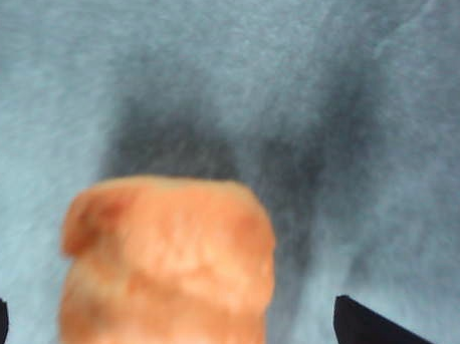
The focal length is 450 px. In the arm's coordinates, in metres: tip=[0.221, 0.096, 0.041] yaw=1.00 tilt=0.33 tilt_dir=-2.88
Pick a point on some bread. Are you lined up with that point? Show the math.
Bread: pixel (168, 315)
Spot straight below the gripper: (174, 311)
Error right in the image ~ 0.004 m
Error up in the image ~ 0.009 m
Image right, in the arm's axes = (cos(yaw), sin(yaw)) = (cos(1.00), sin(1.00)) = (0.540, 0.841)
Image up, in the arm's axes = (-sin(yaw), cos(yaw)) = (-0.841, 0.540)
Move = error right * image right + error up * image up = 0.004 * (0.540, 0.841) + 0.009 * (-0.841, 0.540) = (-0.005, 0.008) m
Target = tip + move = (0.221, 0.096) + (-0.005, 0.008) = (0.216, 0.104) m
Length of the move = sqrt((-0.005)**2 + 0.008**2) = 0.009 m
Lined up (within 0.02 m)? 0.009 < 0.02, so yes
